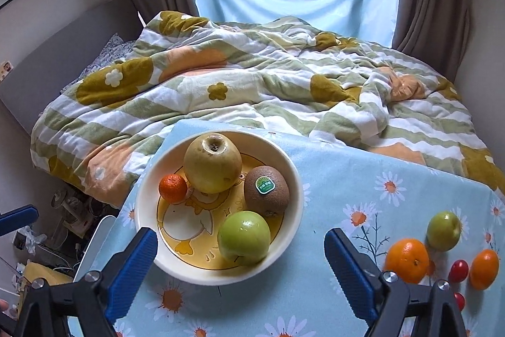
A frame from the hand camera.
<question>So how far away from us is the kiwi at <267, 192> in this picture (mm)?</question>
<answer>226 mm, roughly.</answer>
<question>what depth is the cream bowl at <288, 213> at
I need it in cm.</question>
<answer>About 23.2 cm from the camera.</answer>
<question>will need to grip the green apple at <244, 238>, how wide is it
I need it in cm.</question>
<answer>I'd estimate 4.9 cm.</answer>
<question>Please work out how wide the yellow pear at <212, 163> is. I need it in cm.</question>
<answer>Around 6.9 cm across.</answer>
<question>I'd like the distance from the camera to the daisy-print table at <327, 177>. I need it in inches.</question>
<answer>Roughly 10.8 in.</answer>
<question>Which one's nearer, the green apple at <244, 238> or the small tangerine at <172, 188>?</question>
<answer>The green apple is closer.</answer>
